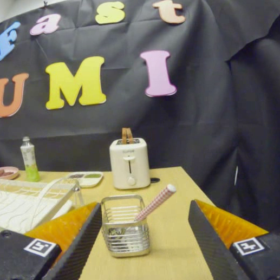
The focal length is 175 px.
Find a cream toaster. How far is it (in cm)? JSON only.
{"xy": [129, 163], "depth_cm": 54.0}
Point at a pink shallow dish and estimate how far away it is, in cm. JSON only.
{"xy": [1, 172], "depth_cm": 64.1}
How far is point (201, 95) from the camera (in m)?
0.89
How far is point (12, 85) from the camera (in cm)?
77.2
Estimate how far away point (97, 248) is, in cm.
23.8
